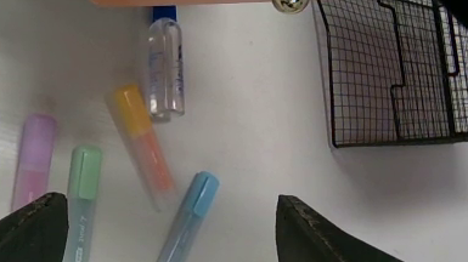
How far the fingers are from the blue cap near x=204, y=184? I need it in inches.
12.3 inches, roughly.
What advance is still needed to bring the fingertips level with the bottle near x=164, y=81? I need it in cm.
I'd say 24.6 centimeters.
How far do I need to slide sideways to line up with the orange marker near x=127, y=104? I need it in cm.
4.9 centimeters left to line up with the orange marker near x=127, y=104.
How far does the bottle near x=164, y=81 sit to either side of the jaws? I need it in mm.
16 millimeters left or so.
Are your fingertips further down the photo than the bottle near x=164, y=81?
Yes.
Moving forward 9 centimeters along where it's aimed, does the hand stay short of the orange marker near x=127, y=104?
yes
